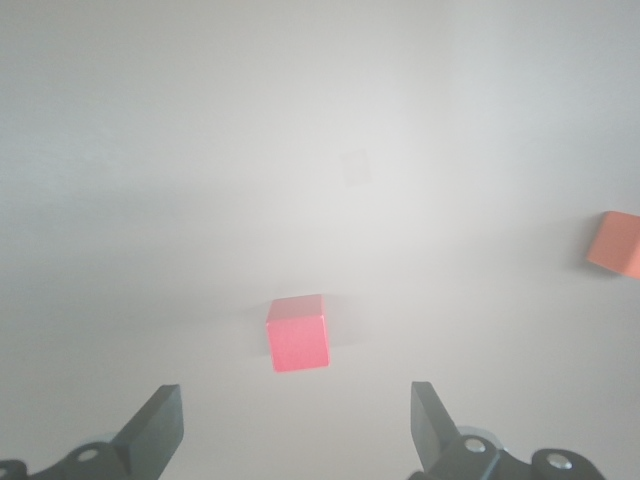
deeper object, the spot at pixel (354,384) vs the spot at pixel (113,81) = the spot at pixel (354,384)
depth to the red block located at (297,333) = 32cm
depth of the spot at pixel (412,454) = 41cm
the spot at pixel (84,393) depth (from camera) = 38cm
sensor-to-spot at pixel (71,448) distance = 40cm
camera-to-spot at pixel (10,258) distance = 35cm
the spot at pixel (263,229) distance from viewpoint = 35cm
